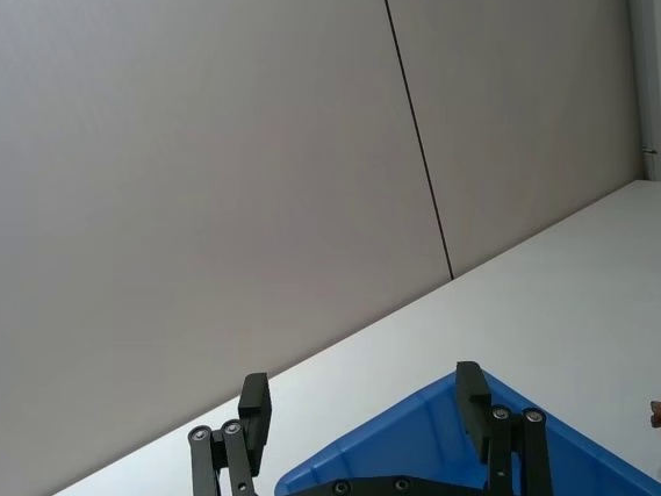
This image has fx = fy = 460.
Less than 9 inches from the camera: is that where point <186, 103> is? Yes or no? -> no
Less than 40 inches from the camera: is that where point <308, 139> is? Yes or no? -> yes
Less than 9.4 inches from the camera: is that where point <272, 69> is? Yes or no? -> no
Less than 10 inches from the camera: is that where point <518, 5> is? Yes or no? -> no
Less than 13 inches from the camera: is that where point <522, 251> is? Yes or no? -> no
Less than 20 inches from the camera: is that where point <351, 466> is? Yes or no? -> yes
